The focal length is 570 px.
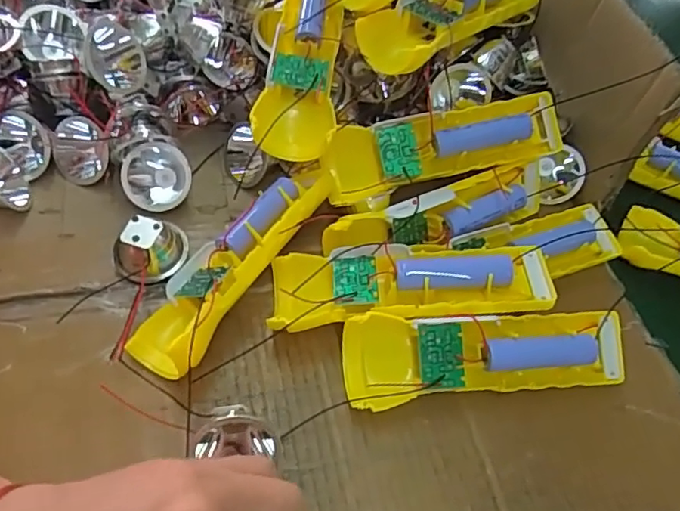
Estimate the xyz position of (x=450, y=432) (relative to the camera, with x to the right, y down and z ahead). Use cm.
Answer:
(6.0, 9.5, 30.9)

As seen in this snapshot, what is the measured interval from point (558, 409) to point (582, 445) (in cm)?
2.2

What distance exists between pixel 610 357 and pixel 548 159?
5.99 inches

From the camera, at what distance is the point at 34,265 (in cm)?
33.7

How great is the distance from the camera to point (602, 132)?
0.368 metres

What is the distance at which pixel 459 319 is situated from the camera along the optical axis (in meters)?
0.309

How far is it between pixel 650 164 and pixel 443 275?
22.2cm

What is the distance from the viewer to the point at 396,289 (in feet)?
1.052

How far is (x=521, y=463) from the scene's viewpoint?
30.0 cm

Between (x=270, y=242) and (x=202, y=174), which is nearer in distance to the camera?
(x=270, y=242)

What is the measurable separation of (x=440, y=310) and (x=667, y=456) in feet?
0.463

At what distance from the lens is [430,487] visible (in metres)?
0.292

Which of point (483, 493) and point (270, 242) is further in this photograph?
point (270, 242)

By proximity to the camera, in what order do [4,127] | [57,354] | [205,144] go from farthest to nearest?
[205,144] > [4,127] > [57,354]

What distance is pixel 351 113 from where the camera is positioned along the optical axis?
39.4 centimetres

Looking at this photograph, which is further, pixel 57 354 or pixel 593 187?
pixel 593 187

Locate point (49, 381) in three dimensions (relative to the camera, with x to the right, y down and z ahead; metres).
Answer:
(-0.159, 0.069, 0.315)

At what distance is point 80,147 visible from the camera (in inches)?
14.79

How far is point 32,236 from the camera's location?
1.149ft

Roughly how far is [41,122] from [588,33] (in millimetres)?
359

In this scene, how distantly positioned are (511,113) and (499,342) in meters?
0.148

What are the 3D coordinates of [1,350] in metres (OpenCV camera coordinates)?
(-0.187, 0.052, 0.318)

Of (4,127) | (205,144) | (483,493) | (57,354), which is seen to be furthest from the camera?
(205,144)
